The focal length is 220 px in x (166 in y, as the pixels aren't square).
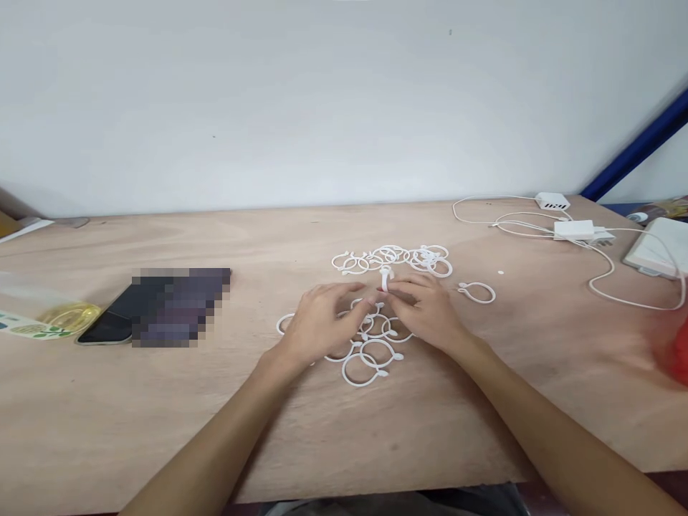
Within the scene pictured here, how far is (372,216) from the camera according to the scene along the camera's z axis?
53.2 cm

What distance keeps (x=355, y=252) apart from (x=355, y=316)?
20.8 cm

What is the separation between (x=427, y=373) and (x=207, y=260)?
1.434ft

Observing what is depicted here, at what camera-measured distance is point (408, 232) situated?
0.474 metres

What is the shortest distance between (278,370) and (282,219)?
1.400 ft

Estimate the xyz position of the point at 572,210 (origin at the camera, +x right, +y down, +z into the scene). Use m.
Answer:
(0.575, -0.159, 0.531)

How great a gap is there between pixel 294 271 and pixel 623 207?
860 mm

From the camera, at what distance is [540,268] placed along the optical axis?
0.381m

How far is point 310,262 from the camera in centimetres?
42.0

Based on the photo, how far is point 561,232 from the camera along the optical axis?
419 mm

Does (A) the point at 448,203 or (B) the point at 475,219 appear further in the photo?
(A) the point at 448,203

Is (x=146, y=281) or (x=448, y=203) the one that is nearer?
(x=146, y=281)

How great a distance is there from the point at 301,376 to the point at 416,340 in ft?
0.506

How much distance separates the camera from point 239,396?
208 mm

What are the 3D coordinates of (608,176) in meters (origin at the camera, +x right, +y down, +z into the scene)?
(0.660, -0.271, 0.521)

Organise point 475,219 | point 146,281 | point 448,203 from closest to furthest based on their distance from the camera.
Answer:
point 146,281 < point 475,219 < point 448,203

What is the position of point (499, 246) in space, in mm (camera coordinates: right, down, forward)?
(312, -30, 429)

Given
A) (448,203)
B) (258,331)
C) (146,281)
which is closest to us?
(258,331)

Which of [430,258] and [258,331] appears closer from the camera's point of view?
[258,331]

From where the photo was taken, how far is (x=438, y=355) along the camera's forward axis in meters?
0.276

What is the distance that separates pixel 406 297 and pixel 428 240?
229 mm

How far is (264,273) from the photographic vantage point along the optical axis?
1.339 feet

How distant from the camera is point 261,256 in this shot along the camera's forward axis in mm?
440
